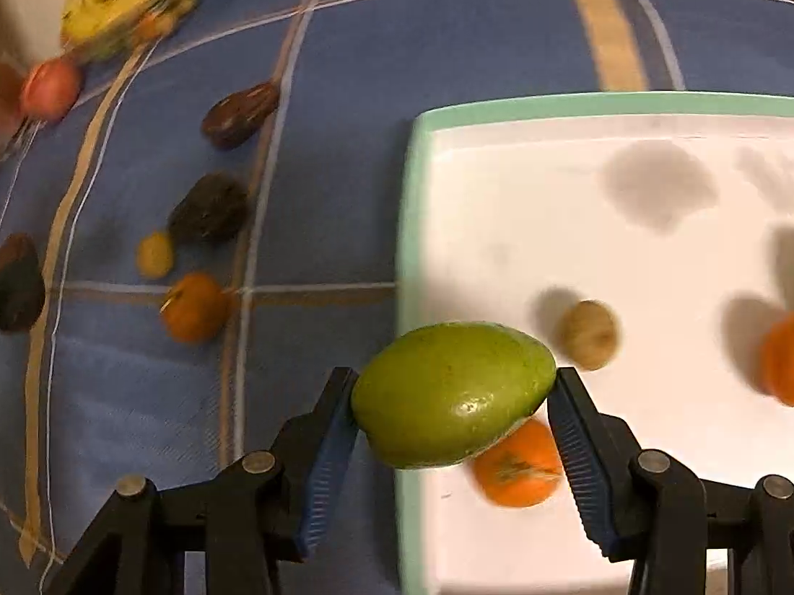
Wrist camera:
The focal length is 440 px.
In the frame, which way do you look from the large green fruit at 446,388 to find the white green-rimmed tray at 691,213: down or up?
up
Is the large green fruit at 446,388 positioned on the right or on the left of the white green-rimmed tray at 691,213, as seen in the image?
left
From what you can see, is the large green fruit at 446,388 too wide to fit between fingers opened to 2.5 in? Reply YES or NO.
NO
